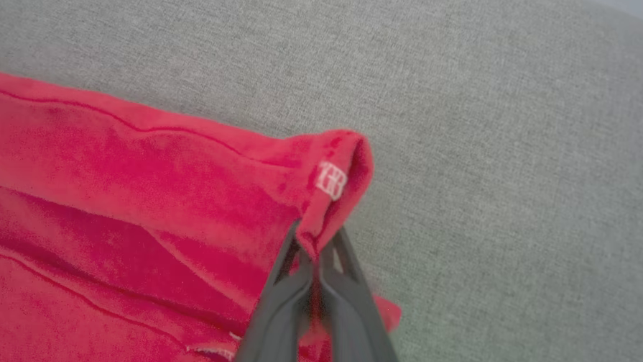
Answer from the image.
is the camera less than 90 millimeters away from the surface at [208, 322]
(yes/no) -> No
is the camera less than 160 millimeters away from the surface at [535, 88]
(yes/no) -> No
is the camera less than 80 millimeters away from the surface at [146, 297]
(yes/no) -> No
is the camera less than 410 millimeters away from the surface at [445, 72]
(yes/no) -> Yes
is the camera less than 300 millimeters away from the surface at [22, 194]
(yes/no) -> Yes
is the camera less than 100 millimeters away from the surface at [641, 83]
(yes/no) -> No
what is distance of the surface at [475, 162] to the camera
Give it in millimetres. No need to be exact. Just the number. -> 192
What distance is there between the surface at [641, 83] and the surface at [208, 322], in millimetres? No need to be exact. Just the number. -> 286
